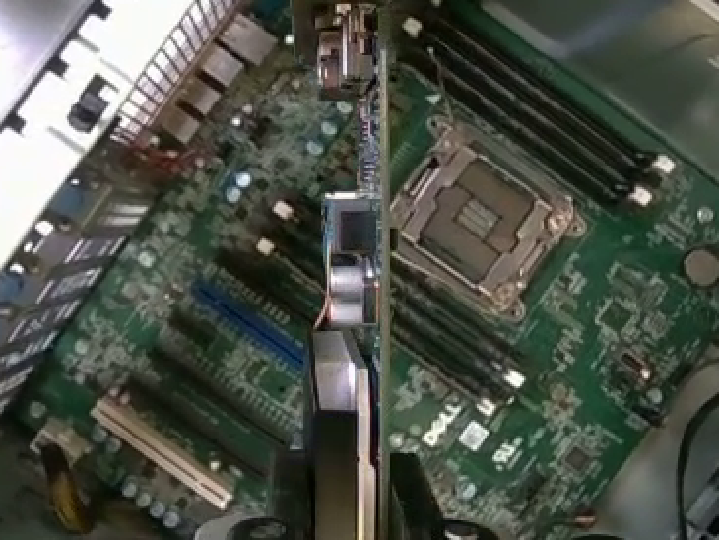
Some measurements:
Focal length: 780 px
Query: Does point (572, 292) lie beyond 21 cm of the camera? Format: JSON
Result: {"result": true}
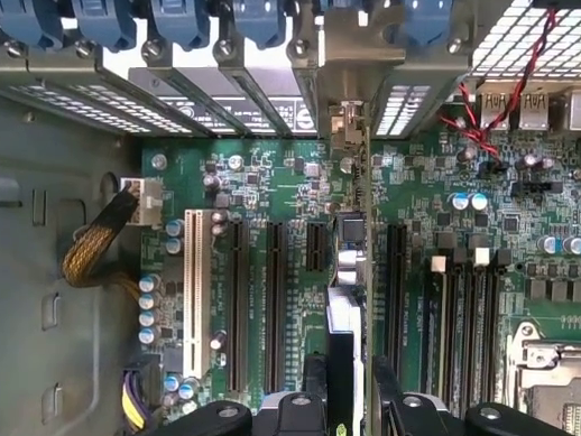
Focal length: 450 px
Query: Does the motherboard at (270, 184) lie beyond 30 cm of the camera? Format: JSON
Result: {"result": false}
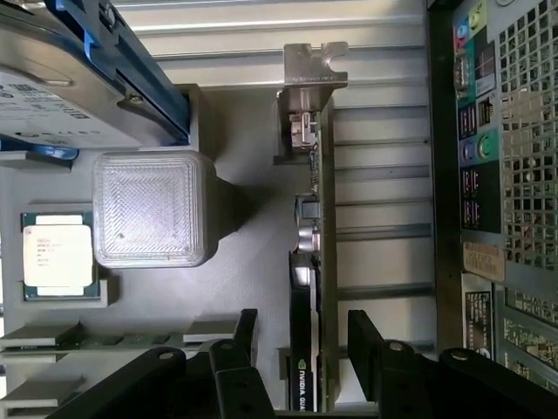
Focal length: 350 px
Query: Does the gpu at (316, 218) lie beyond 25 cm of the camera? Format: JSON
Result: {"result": false}
